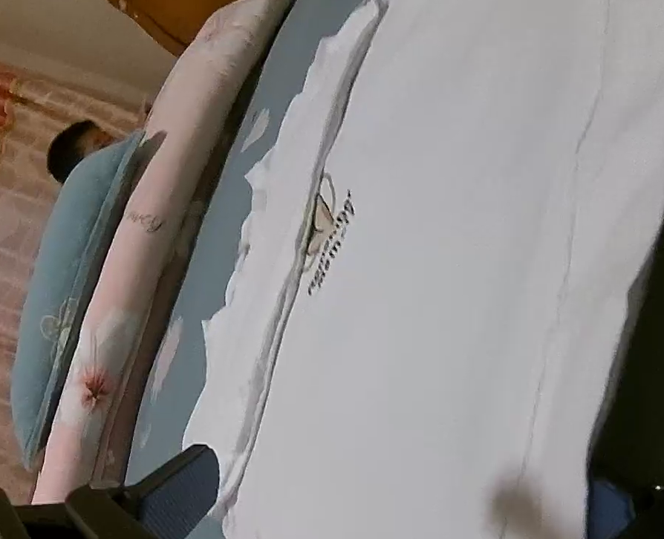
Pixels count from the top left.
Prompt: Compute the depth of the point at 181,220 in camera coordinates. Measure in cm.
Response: 104.8cm from the camera.

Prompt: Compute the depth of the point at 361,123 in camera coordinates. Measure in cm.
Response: 38.4cm from the camera.

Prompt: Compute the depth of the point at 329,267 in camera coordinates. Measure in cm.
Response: 34.9cm from the camera.

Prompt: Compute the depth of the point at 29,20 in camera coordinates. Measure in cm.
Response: 210.8cm from the camera.

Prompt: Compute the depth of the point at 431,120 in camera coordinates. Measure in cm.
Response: 29.0cm from the camera.

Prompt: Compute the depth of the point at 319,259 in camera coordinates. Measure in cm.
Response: 37.7cm from the camera.

